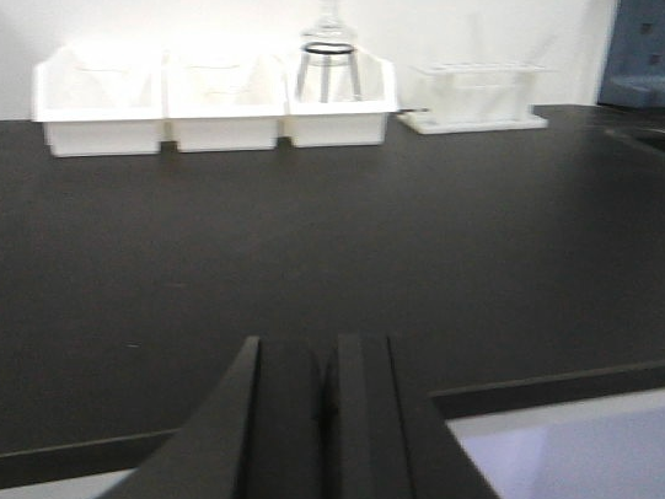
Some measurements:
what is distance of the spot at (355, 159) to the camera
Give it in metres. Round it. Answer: Approximately 0.82 metres.
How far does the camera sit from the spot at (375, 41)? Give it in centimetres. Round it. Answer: Somewhere near 102 centimetres.
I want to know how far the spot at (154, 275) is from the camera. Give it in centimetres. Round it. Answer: It's about 51 centimetres away.
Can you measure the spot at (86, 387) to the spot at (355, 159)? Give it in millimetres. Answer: That's roughly 519 millimetres.
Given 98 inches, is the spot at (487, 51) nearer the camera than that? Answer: Yes.
